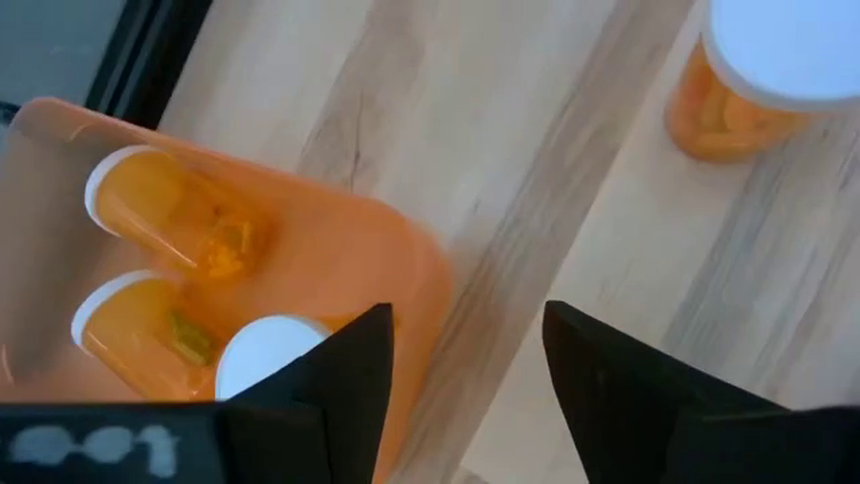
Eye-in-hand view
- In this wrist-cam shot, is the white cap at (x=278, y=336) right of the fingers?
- No.
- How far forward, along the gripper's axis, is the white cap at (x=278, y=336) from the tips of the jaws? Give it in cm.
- 1.2 cm.
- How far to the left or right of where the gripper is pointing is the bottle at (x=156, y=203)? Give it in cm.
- Left: 13.0 cm.
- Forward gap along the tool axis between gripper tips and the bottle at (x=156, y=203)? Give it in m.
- 0.086 m.
